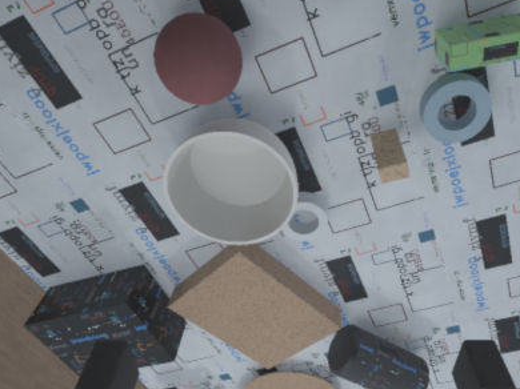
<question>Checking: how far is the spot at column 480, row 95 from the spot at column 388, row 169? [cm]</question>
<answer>Around 9.9 centimeters</answer>
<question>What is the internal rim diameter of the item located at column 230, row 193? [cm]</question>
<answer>Around 11.2 centimeters</answer>
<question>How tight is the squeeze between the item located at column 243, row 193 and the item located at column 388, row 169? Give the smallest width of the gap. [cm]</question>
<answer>Around 7.0 centimeters</answer>
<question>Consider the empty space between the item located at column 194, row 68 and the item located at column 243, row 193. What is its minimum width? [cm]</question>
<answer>Around 1.9 centimeters</answer>
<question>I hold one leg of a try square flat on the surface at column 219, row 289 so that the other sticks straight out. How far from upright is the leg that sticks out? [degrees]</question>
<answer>Around 0°</answer>
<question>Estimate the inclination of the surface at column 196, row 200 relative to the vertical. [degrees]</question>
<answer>Around 15°</answer>
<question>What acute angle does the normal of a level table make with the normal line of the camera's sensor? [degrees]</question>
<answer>Around 34°</answer>
